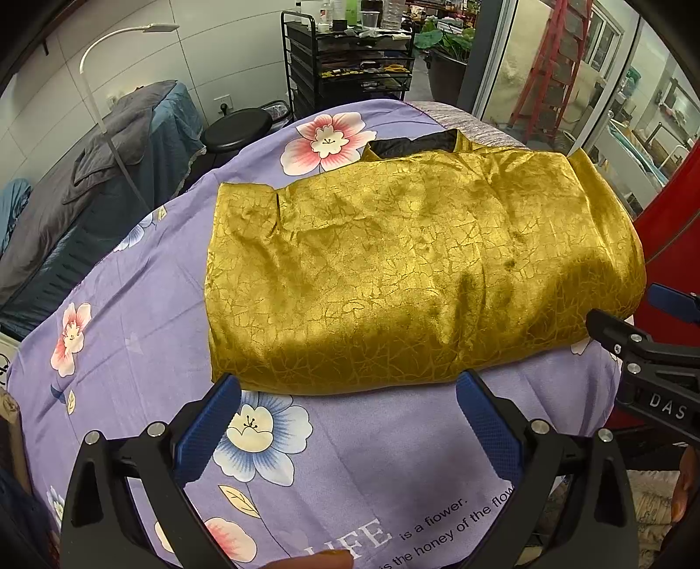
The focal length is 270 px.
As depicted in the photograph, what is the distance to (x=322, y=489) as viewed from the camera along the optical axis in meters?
0.23

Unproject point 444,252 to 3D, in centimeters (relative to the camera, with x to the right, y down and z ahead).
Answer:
(8.3, -3.7, 22.3)

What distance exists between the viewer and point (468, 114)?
41.0cm

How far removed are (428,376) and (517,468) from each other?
167 millimetres

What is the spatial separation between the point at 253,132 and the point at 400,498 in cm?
113.6

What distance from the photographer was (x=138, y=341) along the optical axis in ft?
1.02

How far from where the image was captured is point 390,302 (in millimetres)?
214

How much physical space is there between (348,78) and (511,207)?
737mm

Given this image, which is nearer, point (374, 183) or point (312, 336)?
point (312, 336)

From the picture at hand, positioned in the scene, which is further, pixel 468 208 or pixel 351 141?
pixel 351 141

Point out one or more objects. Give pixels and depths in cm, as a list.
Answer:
- purple floral sheet (131, 332): 31.5 cm

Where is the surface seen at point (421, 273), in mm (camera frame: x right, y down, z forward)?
(62, -18, 223)

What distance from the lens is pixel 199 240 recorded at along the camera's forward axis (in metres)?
0.36

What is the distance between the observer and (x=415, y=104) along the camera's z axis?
410 mm

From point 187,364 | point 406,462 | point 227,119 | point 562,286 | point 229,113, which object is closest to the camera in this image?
point 562,286

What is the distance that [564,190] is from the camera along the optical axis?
21.4cm

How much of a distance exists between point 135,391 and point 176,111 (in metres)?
0.89

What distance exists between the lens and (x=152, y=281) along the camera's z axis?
343 millimetres
